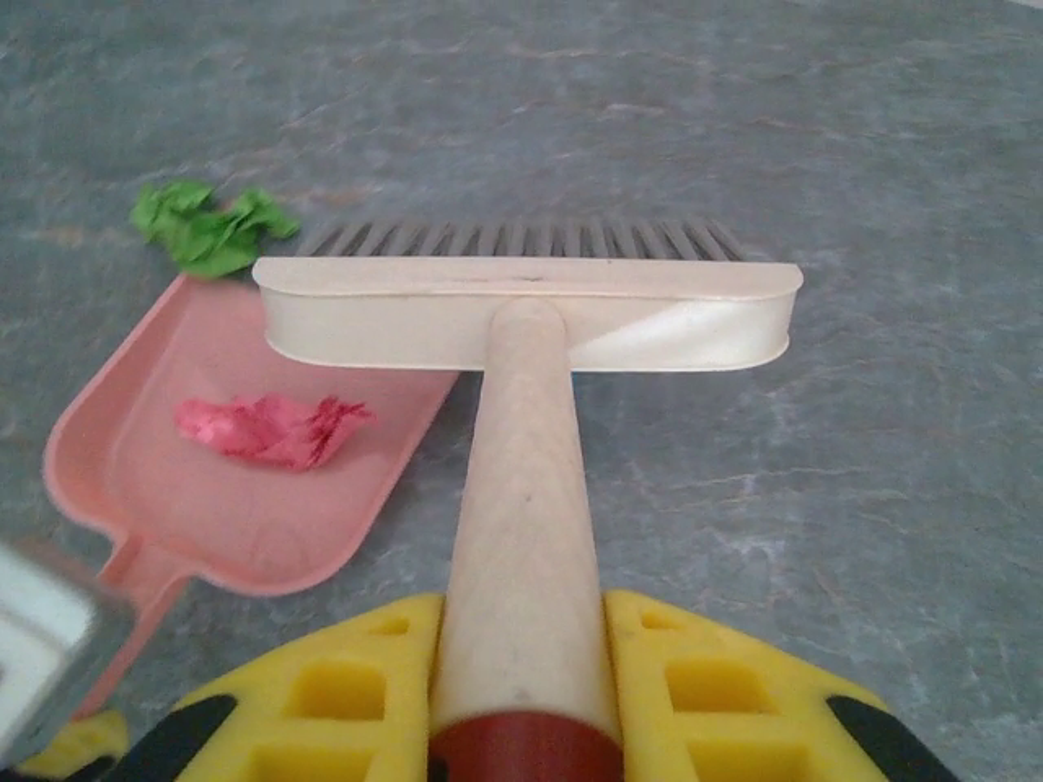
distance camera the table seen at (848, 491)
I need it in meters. 0.303
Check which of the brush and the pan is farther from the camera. pan
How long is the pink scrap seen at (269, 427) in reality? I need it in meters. 0.077
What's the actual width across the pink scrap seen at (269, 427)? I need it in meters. 0.032
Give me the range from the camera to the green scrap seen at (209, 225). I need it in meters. 0.302
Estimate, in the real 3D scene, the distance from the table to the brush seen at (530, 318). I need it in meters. 0.221
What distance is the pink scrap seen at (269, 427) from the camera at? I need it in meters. 0.279
